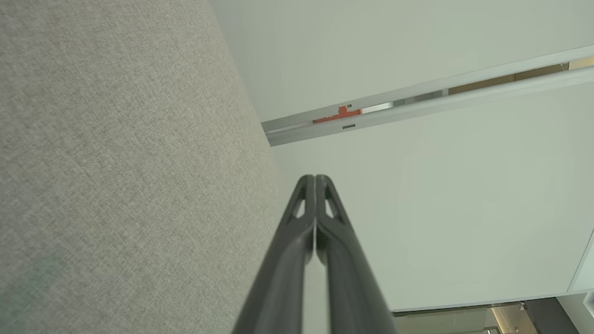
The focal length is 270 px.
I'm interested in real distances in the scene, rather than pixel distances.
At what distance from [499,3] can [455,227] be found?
0.644m

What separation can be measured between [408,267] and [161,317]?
985 mm

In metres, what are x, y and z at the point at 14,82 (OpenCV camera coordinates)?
(-0.135, -0.041, 0.125)

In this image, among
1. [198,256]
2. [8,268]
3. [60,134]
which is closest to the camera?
[8,268]

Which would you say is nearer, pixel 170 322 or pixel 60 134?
pixel 60 134

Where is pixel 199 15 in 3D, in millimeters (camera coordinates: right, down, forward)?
(-111, -174, 309)

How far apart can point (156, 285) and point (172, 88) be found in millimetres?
157

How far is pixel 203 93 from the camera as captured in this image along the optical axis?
279mm

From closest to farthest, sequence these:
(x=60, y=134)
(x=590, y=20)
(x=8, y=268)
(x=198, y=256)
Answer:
(x=8, y=268), (x=60, y=134), (x=198, y=256), (x=590, y=20)

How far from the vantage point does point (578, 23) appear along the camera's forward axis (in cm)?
54.6

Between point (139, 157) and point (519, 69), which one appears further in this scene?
point (519, 69)

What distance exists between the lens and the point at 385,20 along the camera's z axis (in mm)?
598

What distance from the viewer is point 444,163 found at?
0.754 metres

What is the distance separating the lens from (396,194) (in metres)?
0.823

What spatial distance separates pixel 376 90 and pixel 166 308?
647mm

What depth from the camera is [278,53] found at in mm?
662

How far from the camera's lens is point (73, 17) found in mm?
159

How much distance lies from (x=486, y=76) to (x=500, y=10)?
0.473ft

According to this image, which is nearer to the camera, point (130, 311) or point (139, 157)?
point (130, 311)

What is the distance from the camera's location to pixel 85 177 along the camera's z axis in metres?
0.150

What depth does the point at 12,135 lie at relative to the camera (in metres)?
0.122

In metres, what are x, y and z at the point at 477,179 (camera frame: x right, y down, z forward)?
(0.534, 0.038, 0.767)

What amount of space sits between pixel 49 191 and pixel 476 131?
83.3 centimetres
